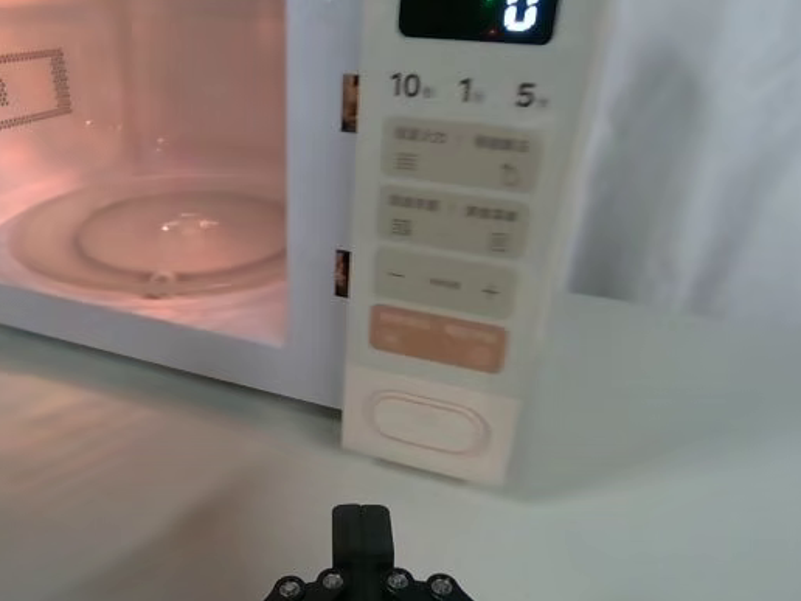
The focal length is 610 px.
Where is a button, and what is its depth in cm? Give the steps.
Position in the image: (427, 423)
Endpoints: (371, 410), (488, 437)
Apparent size = √((488 - 371)² + (437 - 410)²) = 120 px
Physical size ≈ 5.5 cm
Distance from the camera = focal length · physical size / apparent size = 610 · 5.5 / 120 = 28.0 cm
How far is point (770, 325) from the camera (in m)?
0.540
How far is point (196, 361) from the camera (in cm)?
35.2
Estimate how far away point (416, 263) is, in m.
0.250
